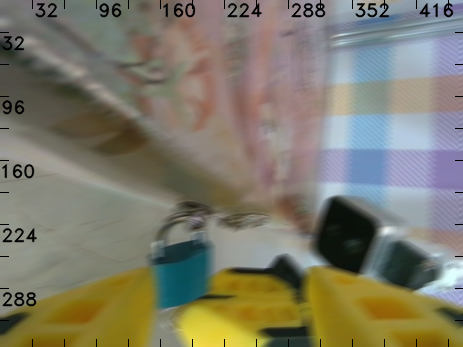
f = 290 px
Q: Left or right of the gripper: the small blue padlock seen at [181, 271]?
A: Confirmed: left.
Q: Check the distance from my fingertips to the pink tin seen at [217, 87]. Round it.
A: approx 6 cm
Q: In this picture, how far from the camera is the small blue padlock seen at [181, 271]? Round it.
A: Depth: 11 cm.
